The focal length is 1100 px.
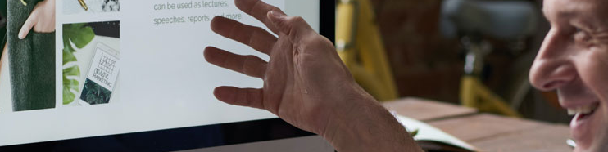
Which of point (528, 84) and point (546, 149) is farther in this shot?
point (528, 84)

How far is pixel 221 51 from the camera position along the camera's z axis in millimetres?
985

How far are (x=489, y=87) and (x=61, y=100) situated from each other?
135 inches

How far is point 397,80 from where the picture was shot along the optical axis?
3.81m

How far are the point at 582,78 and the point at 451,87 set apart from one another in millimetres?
3175

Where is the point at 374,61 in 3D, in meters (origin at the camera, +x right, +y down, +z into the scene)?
(0.20, -0.04, 3.06)

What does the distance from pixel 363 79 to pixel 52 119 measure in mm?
1986

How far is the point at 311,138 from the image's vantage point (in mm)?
1058

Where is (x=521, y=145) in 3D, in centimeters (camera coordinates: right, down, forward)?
(29, 9, 150)

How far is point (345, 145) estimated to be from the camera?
995 millimetres

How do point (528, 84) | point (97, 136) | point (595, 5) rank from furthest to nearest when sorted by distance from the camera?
point (528, 84)
point (97, 136)
point (595, 5)

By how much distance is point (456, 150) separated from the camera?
4.70 feet

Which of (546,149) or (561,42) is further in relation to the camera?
(546,149)

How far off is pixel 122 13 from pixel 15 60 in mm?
100

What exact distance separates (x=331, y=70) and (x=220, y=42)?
0.34 ft

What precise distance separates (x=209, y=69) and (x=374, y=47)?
82.2 inches

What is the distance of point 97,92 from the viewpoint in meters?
0.92

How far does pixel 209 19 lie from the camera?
973 millimetres

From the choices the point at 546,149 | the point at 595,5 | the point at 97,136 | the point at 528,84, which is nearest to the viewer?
the point at 595,5

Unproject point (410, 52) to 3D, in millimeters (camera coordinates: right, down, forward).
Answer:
(367, -81, 3828)

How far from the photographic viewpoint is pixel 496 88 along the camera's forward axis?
12.5 ft

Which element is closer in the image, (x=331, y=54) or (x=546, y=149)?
(x=331, y=54)

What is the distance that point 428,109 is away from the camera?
5.85ft
